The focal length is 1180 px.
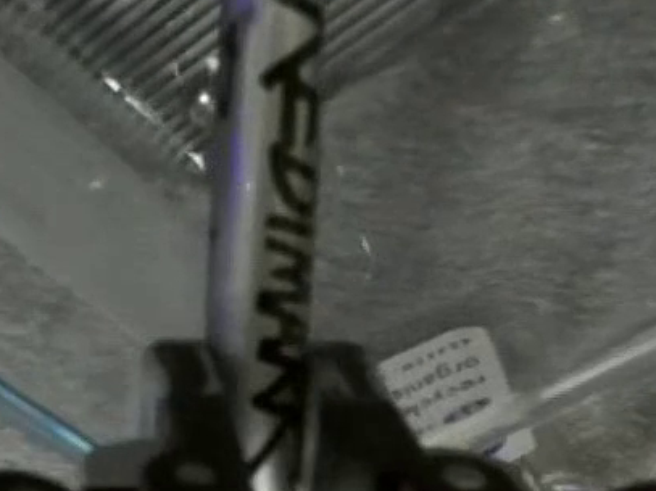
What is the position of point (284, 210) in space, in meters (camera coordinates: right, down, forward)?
(-0.006, -0.004, 0.154)

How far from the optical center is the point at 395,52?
22.1 cm

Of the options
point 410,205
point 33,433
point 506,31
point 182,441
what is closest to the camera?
point 182,441

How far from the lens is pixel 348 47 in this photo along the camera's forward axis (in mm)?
218

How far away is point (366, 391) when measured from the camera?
0.516 feet

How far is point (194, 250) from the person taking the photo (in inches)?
9.55

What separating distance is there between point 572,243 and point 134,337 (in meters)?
0.092

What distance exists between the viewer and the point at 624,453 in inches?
12.05

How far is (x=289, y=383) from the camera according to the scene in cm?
15.8

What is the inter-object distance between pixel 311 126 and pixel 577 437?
169 millimetres

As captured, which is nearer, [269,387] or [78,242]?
[269,387]

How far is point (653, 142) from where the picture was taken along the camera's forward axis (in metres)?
0.245

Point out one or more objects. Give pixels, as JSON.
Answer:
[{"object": "clear square cup", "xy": [639, 116]}]

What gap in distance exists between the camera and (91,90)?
0.214 m

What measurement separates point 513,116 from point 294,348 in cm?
9.4

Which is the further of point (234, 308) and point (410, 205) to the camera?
point (410, 205)

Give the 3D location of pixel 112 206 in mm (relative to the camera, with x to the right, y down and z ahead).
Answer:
(-42, -8, 231)

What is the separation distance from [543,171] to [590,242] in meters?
0.022
